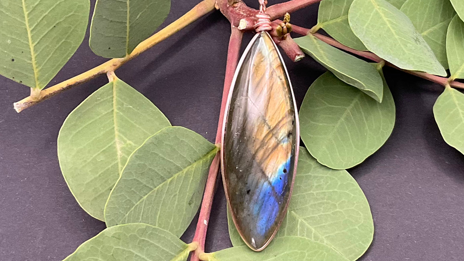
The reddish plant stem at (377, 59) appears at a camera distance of eighteen centimetres.
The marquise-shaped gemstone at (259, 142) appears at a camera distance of sixteen centimetres.
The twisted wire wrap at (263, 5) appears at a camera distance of seventeen centimetres.
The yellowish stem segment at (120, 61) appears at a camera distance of seventeen centimetres.
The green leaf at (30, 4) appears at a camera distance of fifteen centimetres.
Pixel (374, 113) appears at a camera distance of seventeen centimetres.
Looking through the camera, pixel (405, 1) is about eighteen centimetres away.
